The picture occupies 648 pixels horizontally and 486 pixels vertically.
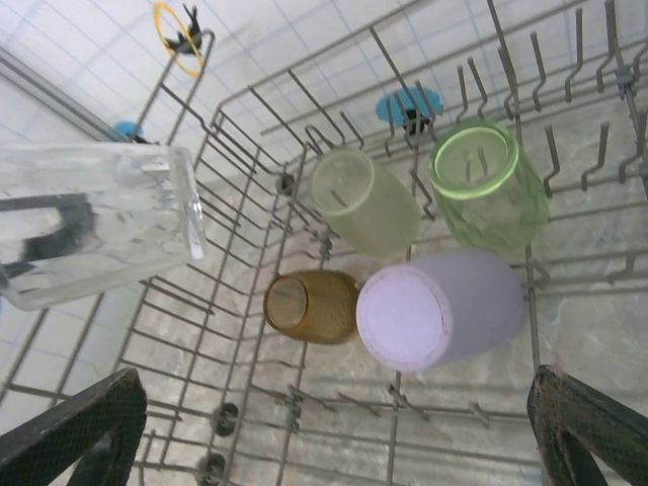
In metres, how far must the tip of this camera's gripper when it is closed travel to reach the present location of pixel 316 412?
0.336

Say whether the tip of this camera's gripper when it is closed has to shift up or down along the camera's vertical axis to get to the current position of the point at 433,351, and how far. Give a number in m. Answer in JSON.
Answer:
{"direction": "down", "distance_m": 0.024}

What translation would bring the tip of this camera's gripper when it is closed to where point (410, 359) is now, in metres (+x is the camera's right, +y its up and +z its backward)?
(0.044, -0.030, -0.125)

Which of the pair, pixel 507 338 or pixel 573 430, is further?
pixel 507 338

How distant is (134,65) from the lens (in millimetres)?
588

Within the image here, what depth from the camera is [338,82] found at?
20.24 inches

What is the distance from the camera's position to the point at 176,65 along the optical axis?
1.856 feet

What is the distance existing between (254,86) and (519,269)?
0.377 meters

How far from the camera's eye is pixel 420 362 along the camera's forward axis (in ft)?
0.713

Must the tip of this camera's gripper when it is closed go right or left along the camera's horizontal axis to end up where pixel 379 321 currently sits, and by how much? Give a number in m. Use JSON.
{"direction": "right", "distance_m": 0.028}

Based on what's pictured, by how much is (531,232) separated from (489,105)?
22.2 cm

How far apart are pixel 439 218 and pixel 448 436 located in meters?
0.212

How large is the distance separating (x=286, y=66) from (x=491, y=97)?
0.259 metres

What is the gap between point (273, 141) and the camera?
658mm

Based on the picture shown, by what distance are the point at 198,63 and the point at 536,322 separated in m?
0.524

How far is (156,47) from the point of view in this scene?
545 mm

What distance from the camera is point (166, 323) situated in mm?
645

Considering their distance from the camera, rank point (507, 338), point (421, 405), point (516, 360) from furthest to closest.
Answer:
1. point (421, 405)
2. point (516, 360)
3. point (507, 338)

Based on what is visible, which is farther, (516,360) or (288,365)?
(288,365)

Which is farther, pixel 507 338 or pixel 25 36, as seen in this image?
pixel 25 36

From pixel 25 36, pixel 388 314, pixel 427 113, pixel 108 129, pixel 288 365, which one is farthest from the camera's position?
pixel 108 129

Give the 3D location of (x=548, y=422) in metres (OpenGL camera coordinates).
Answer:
(0.048, -0.039, -0.086)

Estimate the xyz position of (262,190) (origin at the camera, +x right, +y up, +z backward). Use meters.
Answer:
(-0.110, 0.089, -0.670)

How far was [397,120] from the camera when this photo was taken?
54.6 cm

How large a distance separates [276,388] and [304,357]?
0.046 m

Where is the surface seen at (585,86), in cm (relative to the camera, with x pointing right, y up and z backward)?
(26.0, 15.9, -39.5)

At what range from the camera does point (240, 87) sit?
572mm
